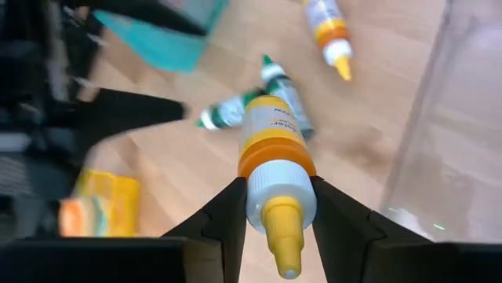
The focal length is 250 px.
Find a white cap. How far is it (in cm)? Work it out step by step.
Location: (339, 48)
Edges: (324, 57), (349, 45)
Size in the image = √((349 − 324)² + (57 − 45)²) = 28 px
Actual size ≈ 2.8 cm
Depth = focal length × actual size ÷ size in the image = 250 × 2.8 ÷ 28 = 25.0 cm
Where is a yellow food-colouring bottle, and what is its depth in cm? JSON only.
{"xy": [326, 22], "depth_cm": 27.0}
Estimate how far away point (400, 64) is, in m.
0.258
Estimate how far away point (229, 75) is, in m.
0.380
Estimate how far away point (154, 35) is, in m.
0.377
